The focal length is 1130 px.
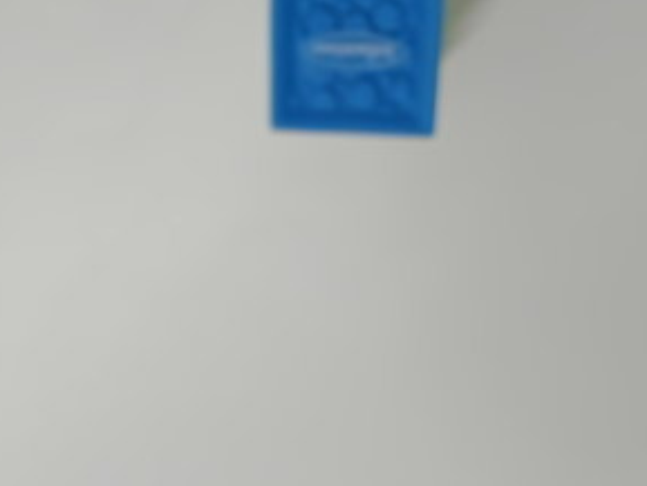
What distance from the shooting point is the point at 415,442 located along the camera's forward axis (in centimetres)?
51.5

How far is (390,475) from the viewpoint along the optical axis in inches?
20.53

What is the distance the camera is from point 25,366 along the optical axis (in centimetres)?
50.7

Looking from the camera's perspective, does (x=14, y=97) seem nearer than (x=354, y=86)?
No

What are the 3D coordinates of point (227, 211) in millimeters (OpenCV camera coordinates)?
(-41, -13, 479)

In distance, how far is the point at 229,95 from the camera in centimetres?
46.2

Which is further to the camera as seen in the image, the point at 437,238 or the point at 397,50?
the point at 437,238

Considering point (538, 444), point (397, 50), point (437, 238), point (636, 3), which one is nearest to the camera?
point (397, 50)

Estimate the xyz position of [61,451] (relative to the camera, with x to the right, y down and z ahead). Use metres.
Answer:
(-0.118, 0.094, 0.521)

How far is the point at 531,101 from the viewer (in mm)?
459

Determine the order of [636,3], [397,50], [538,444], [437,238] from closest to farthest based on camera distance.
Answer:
[397,50], [636,3], [437,238], [538,444]

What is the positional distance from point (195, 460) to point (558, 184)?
0.672ft

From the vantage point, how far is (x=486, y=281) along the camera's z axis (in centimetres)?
48.7

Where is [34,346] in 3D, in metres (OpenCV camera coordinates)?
(-0.127, 0.045, 0.503)

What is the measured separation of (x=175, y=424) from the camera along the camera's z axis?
1.689 ft

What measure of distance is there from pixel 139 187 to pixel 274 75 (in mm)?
140

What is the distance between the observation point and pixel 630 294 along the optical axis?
0.487 metres

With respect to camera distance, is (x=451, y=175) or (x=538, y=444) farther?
(x=538, y=444)

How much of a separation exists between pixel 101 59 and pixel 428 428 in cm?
21.6

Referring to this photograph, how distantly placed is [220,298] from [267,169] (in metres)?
0.063

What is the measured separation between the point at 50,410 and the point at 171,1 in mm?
193

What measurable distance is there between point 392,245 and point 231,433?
11.5 cm

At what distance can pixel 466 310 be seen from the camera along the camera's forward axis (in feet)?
1.614
